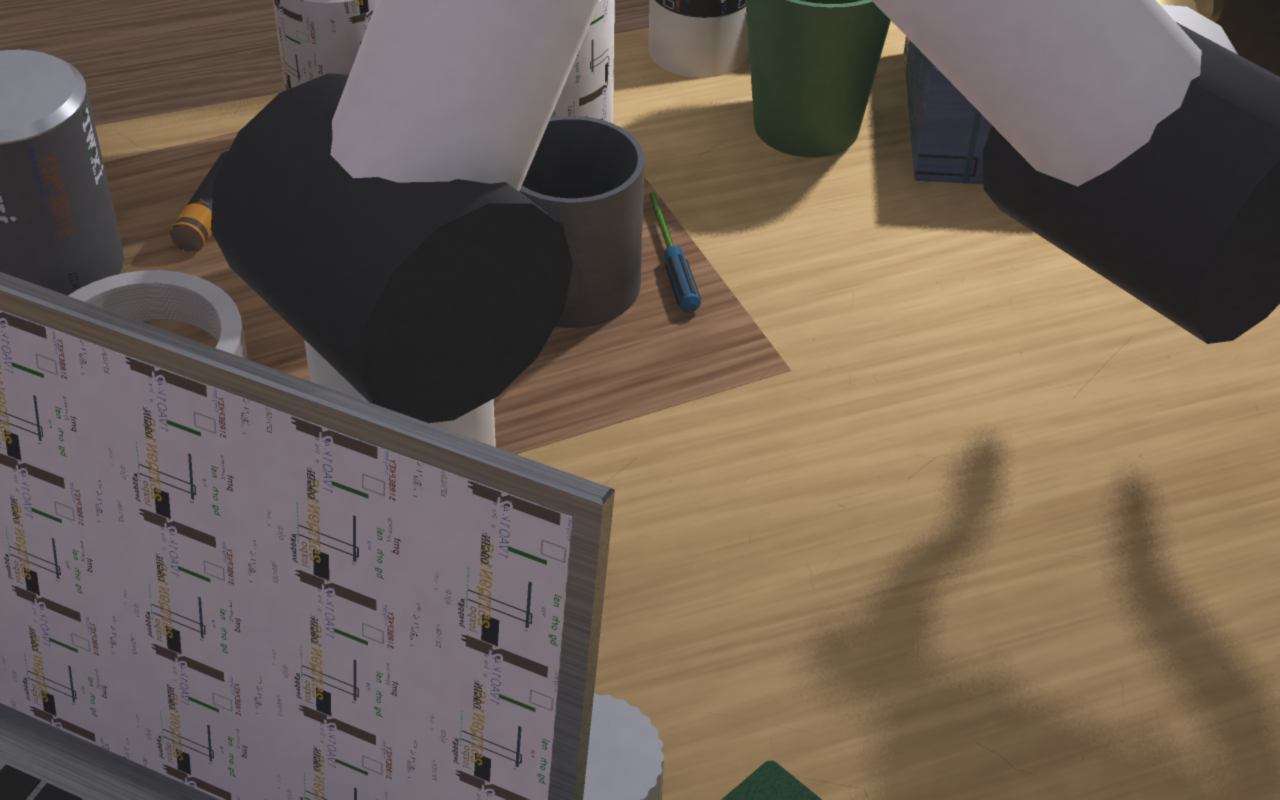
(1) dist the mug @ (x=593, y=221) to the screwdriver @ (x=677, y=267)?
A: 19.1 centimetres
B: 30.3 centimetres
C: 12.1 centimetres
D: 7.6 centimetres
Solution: D: 7.6 centimetres
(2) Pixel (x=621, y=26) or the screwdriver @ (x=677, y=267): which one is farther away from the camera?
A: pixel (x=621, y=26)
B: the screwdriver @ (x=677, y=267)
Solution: A: pixel (x=621, y=26)
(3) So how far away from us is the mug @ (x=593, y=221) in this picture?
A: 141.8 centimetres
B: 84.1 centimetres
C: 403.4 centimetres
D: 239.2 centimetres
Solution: B: 84.1 centimetres
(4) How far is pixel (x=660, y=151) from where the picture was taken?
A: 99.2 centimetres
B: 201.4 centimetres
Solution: A: 99.2 centimetres
